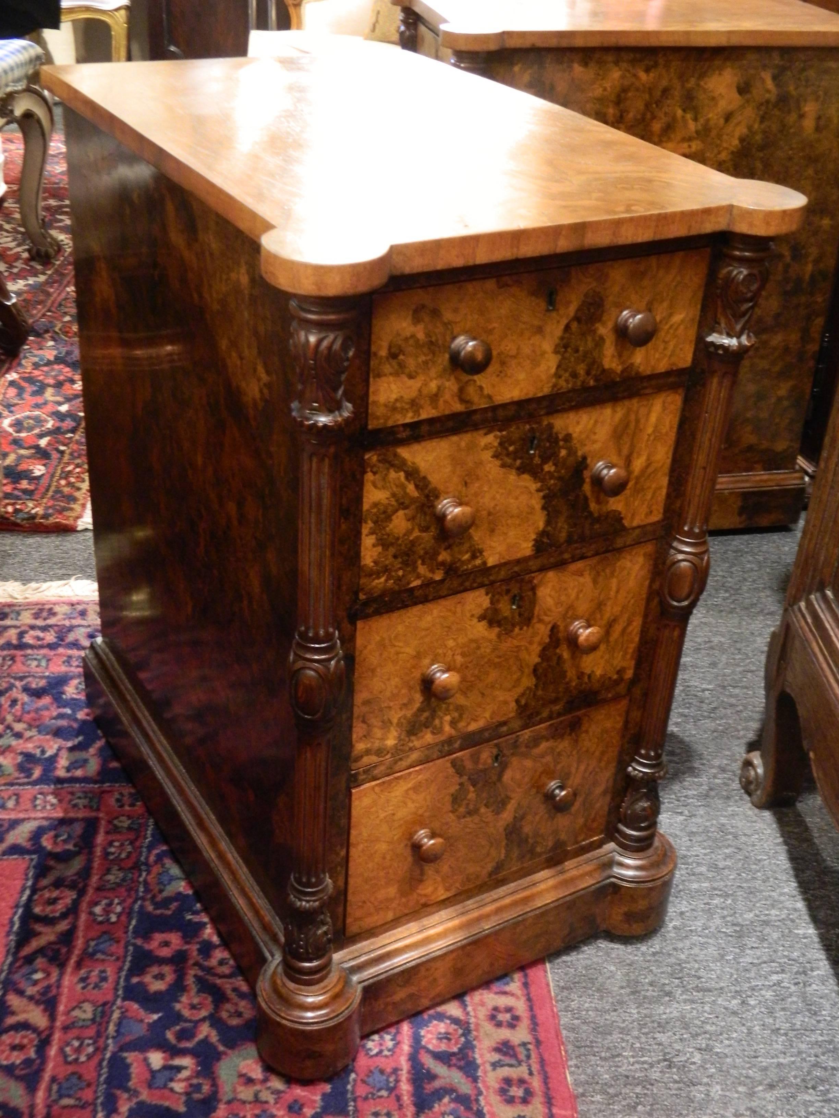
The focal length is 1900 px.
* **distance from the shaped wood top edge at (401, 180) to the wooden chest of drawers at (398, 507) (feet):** 1
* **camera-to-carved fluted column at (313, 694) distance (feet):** 5
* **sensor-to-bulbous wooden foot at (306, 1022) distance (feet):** 6
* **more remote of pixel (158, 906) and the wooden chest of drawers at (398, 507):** pixel (158, 906)
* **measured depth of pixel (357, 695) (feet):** 6
